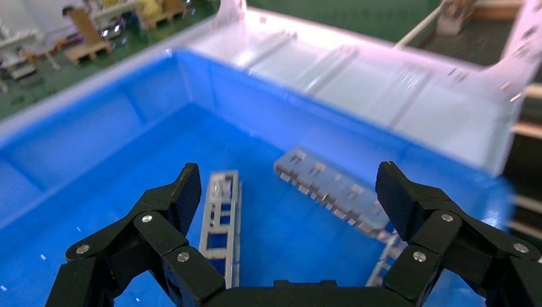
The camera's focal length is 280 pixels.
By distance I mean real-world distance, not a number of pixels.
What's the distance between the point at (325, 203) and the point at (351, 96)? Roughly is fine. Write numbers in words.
Eighteen centimetres.

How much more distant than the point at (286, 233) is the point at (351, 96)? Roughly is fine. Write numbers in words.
Fourteen centimetres.

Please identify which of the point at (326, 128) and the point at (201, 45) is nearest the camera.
The point at (326, 128).

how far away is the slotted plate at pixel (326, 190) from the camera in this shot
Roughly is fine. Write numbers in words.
Twenty-six centimetres.

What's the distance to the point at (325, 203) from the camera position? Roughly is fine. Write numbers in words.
Twenty-six centimetres.

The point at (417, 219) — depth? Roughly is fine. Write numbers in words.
Twelve centimetres.

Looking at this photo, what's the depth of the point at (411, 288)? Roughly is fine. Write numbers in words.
Seven centimetres.

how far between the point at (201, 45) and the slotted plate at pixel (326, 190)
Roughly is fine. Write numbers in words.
Thirty-eight centimetres.

